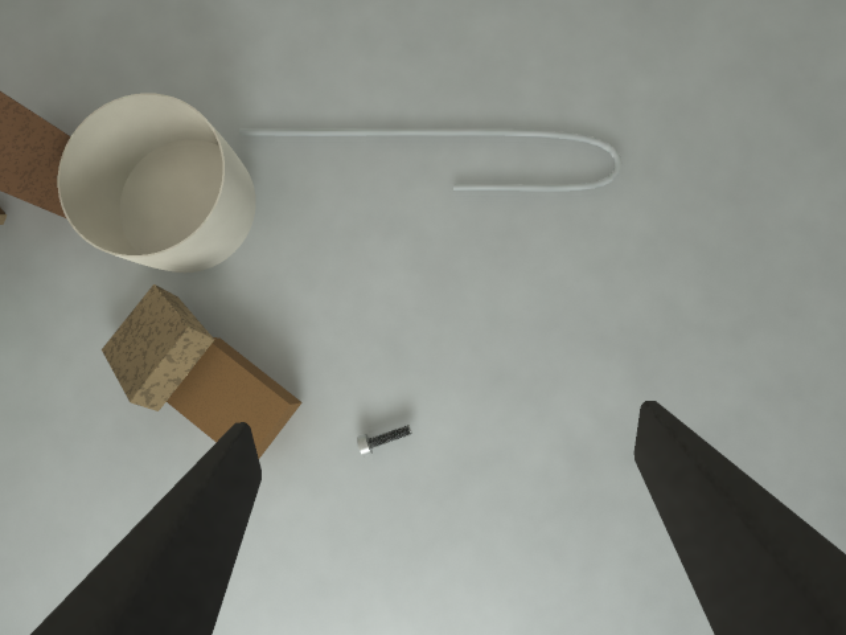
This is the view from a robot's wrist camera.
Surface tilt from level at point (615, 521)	0 degrees
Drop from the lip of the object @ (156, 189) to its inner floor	60 mm
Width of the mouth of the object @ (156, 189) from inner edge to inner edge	111 mm
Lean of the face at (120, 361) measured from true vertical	57 degrees
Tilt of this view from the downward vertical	7 degrees
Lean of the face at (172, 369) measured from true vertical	33 degrees
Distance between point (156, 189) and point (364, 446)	258 mm
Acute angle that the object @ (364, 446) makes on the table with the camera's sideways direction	19 degrees
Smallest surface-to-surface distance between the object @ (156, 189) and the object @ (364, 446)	169 mm
